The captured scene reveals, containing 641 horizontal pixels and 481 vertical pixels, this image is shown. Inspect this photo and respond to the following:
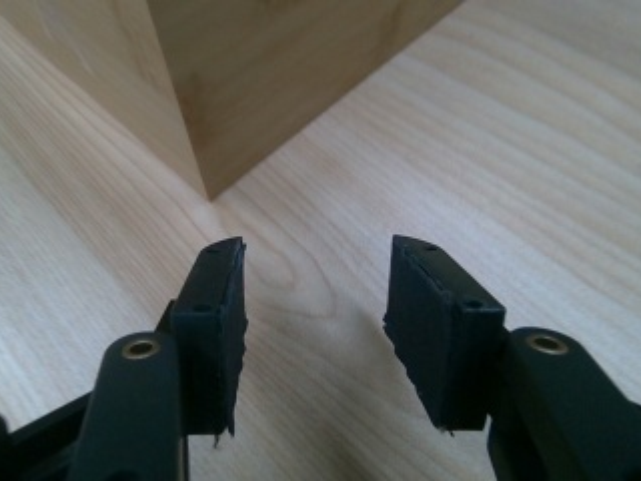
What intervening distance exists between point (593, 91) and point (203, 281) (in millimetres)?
158

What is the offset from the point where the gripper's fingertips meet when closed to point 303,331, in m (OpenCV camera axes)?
(-0.003, 0.016, 0.003)

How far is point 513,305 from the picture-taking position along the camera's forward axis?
12.3 centimetres

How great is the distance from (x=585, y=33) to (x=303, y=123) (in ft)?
0.394

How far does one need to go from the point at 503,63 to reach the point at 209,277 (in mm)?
146

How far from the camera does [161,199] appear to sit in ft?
0.430

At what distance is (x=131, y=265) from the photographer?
12.0 centimetres

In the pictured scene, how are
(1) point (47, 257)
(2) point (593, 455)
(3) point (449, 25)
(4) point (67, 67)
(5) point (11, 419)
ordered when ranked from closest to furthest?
(2) point (593, 455)
(5) point (11, 419)
(1) point (47, 257)
(4) point (67, 67)
(3) point (449, 25)

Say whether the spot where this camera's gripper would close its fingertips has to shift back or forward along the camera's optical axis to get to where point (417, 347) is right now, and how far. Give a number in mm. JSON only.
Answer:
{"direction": "back", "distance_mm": 30}

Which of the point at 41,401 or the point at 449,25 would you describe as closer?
the point at 41,401

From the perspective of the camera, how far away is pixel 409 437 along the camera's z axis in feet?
0.344

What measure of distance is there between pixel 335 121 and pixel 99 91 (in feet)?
0.259

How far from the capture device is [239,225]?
12.9 cm

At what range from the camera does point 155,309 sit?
11.5cm

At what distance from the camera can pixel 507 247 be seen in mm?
131

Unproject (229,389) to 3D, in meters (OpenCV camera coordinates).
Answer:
(-0.015, 0.025, 0.071)

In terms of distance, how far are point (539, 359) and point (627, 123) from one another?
130 millimetres

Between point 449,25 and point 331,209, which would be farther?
point 449,25

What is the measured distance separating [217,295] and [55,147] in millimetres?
107

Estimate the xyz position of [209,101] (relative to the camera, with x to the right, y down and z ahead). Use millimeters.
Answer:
(-27, -34, 103)

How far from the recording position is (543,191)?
141mm

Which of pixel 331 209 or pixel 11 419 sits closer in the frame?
pixel 11 419

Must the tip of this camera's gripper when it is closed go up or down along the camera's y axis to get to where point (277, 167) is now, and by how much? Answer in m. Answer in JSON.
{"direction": "up", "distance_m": 0.032}

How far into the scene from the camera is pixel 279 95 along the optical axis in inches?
4.88

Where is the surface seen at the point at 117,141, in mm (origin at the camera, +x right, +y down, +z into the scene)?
(-69, -33, 141)

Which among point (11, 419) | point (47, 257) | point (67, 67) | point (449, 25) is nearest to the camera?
point (11, 419)

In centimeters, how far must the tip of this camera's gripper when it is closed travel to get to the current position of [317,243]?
1.7
